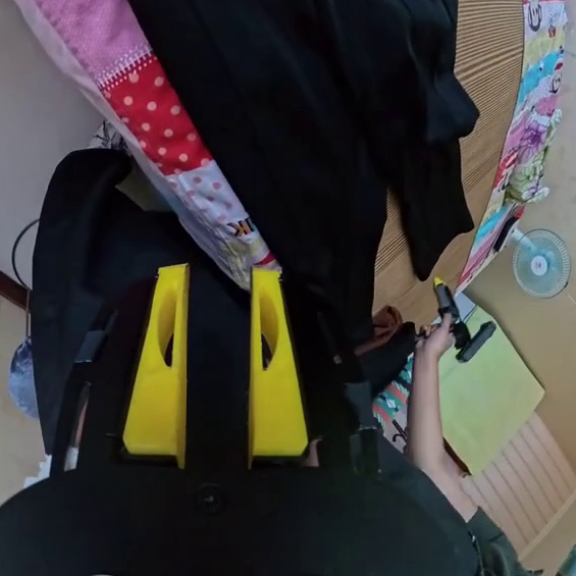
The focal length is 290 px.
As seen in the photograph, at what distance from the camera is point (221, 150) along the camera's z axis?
0.228 metres

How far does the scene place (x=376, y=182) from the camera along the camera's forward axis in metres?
0.421

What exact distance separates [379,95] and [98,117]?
683 millimetres

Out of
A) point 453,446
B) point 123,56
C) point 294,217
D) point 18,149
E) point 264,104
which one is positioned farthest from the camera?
point 453,446

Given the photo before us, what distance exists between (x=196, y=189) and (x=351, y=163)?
0.203 metres

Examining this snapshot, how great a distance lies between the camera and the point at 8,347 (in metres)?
0.548

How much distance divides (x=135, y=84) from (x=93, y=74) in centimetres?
3.7

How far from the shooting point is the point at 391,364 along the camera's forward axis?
936 millimetres

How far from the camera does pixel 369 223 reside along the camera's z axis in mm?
466

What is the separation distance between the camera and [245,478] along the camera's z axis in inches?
2.05

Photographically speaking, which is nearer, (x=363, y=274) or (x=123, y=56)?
(x=123, y=56)

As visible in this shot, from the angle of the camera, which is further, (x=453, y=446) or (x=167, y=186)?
(x=453, y=446)

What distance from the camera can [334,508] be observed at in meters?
0.050

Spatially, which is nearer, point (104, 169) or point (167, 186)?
point (167, 186)

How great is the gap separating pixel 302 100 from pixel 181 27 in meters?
0.131

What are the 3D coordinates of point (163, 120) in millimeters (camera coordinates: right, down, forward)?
(-94, -136, 193)

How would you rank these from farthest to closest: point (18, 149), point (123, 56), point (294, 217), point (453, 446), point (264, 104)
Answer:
point (453, 446), point (18, 149), point (294, 217), point (264, 104), point (123, 56)

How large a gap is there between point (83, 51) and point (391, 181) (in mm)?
447

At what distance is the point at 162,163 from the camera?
23.1 centimetres

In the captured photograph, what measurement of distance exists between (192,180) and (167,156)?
0.034 metres

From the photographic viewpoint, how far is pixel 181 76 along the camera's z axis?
0.554 feet

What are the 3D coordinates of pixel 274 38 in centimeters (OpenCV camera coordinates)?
(0.1, -20.4, 18.6)

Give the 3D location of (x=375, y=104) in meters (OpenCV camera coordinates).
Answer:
(0.117, -0.218, 0.308)
